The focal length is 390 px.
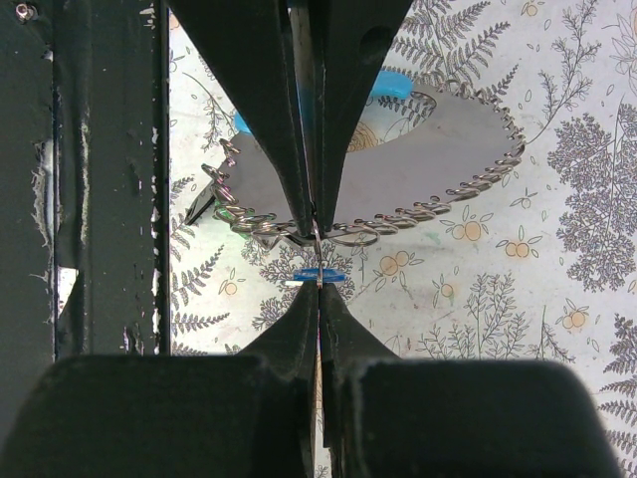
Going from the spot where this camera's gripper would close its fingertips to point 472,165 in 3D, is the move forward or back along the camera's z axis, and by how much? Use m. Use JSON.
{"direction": "forward", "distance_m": 0.034}

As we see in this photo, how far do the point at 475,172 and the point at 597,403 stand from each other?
0.198 meters

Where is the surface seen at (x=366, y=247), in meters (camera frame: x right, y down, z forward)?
(0.029, 0.003, 0.250)

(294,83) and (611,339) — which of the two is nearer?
(294,83)

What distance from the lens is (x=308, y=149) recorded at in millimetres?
122

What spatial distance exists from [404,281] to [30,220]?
9.18 inches

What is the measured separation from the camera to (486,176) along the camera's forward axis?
179 millimetres

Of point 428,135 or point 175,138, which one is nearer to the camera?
point 428,135

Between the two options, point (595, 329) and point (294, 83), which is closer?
point (294, 83)

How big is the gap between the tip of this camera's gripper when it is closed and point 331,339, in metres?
0.059

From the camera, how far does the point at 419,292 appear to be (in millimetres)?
252

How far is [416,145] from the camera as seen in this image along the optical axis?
0.191 metres

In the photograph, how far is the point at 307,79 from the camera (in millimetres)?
99

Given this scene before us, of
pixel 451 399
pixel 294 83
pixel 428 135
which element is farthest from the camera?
pixel 428 135

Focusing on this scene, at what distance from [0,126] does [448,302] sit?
0.975ft

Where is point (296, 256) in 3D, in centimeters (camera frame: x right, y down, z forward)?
(-1.6, 0.8, 24.7)

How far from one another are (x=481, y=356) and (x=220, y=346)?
6.64 inches

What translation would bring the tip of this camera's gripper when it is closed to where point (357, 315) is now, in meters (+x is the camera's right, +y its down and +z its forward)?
(0.024, 0.027, 0.100)

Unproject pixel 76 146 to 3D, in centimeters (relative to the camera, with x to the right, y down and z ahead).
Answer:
(-15.2, -6.0, 23.8)

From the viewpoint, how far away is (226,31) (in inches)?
2.88

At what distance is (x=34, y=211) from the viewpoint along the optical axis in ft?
0.763

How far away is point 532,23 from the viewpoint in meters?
0.260

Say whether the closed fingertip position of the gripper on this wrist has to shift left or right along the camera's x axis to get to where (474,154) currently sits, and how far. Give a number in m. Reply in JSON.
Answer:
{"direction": "right", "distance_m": 0.074}

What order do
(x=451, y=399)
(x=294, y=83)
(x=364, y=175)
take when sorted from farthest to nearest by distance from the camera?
(x=364, y=175) → (x=294, y=83) → (x=451, y=399)

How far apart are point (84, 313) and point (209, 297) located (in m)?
0.076

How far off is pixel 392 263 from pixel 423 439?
0.736ft

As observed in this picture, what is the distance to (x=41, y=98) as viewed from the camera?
234 millimetres
